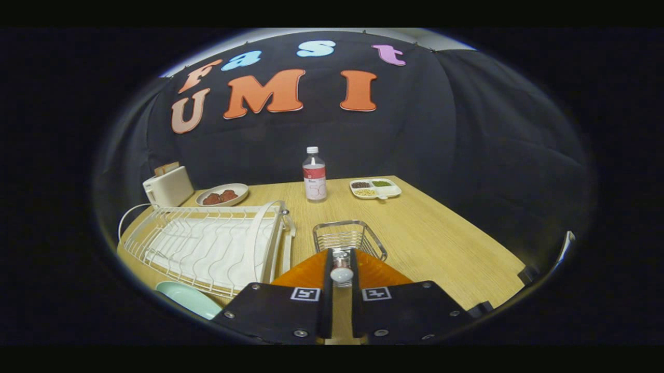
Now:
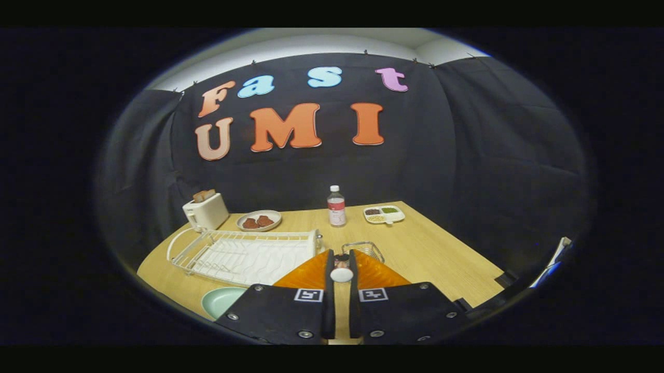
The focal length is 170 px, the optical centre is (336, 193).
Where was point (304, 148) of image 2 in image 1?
[282, 113]
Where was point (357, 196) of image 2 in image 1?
[342, 168]
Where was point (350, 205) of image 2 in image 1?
[334, 178]
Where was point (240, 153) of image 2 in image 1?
[213, 122]
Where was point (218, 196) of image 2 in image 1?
[181, 169]
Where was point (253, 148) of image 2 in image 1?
[225, 115]
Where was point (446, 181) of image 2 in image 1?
[445, 160]
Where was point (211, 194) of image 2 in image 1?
[174, 167]
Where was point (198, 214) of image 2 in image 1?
[156, 190]
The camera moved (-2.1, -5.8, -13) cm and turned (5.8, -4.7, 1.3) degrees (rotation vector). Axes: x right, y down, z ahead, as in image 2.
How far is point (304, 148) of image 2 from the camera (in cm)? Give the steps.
Same point in image 1: (282, 113)
Lens distortion: too large to triangulate
Depth by eye ≈ 73.4 cm
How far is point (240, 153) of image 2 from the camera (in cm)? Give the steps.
Same point in image 1: (213, 122)
Lens distortion: too large to triangulate
Depth by eye ≈ 72.2 cm
